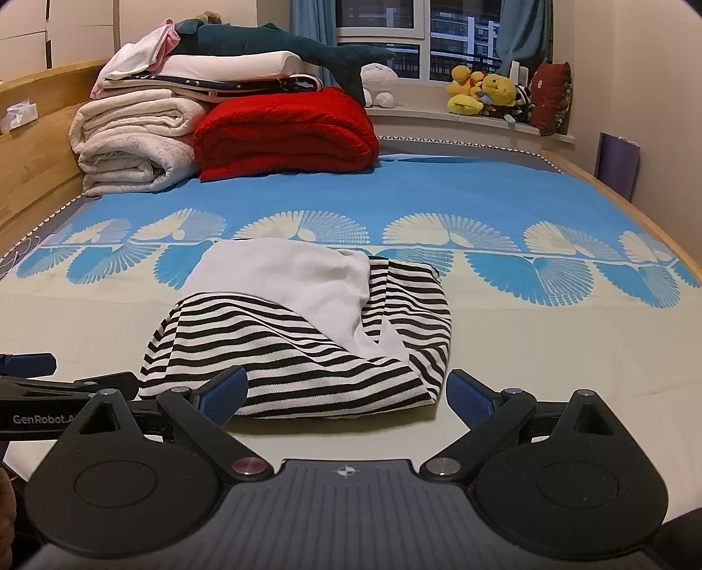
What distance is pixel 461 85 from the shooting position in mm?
1279

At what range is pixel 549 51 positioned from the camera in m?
1.234

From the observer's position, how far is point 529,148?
49.56 inches

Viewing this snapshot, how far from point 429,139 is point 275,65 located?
0.736 metres

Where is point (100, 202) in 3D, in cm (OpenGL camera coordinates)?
(-89.8, 33.7, -89.9)

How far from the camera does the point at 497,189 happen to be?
0.844 metres

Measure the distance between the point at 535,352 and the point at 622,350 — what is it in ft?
0.536

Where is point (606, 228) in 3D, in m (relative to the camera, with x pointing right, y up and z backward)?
(0.683, 0.179, -0.660)

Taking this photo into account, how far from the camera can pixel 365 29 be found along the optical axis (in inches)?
63.86

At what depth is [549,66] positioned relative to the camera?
1.038 metres

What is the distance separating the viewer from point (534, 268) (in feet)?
1.716

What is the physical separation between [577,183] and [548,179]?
0.136m

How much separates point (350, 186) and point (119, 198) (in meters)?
0.806

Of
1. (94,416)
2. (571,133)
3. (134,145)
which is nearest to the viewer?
(94,416)

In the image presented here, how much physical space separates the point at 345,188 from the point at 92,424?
841 mm

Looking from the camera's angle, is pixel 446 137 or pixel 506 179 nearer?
pixel 506 179

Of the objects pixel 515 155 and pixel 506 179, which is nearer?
pixel 506 179

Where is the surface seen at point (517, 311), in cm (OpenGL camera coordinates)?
(24.4, -2.3, -43.2)

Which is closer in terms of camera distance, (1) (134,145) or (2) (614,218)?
(2) (614,218)

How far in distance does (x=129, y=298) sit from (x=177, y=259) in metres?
0.130

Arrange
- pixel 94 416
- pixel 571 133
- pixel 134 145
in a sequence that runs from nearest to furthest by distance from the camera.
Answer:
pixel 94 416, pixel 134 145, pixel 571 133

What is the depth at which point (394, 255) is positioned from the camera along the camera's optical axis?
55.8 centimetres

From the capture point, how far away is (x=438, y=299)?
0.429 m
